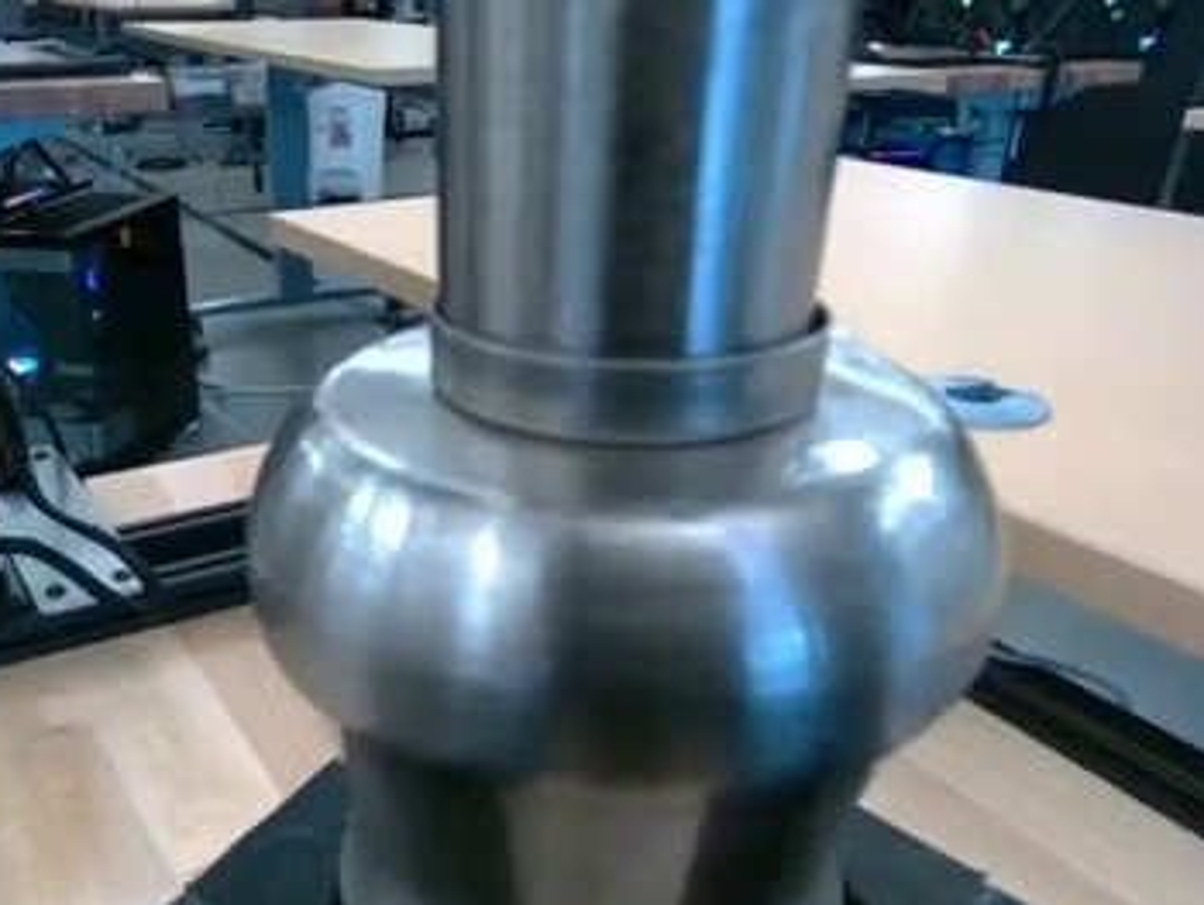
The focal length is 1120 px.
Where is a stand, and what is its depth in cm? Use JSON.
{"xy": [624, 590], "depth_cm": 5.6}
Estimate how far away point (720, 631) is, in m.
0.055
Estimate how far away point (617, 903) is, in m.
0.062
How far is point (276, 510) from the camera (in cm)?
6.7
